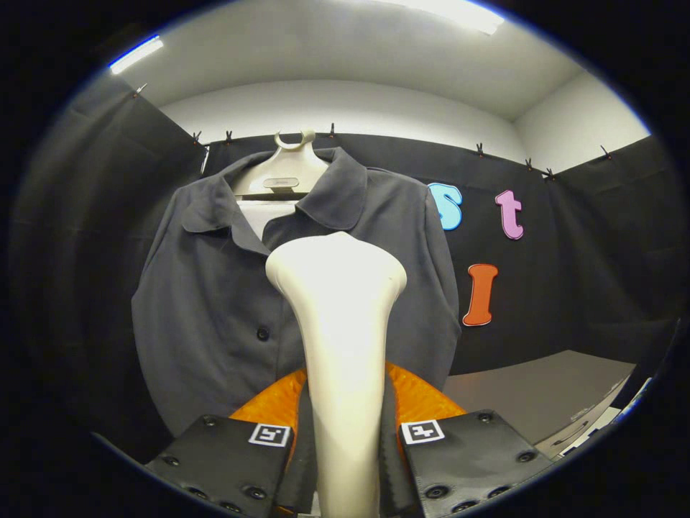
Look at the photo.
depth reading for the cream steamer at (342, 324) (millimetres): 115
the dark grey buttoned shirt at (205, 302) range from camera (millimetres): 266
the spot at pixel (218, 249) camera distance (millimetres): 278
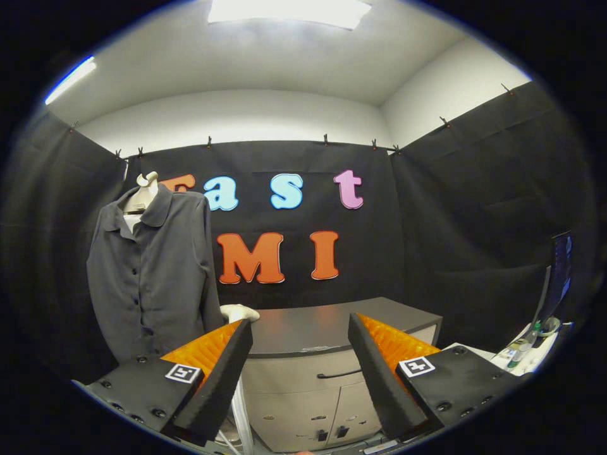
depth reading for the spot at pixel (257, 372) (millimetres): 331
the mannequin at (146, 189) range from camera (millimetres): 514
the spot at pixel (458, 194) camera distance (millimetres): 956
